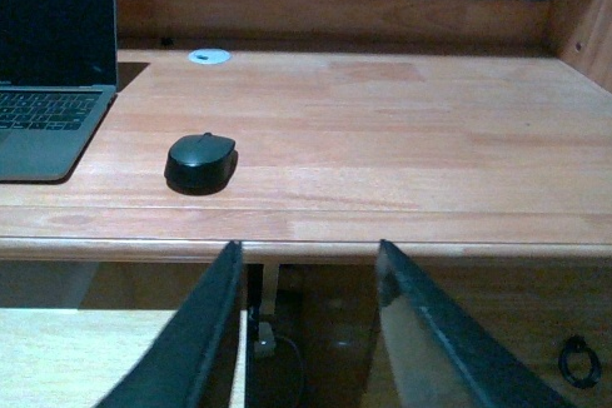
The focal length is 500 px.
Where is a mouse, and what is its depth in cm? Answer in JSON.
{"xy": [202, 162], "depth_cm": 44.6}
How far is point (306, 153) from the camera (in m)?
0.52
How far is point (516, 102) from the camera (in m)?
0.64
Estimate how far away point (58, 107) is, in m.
0.58
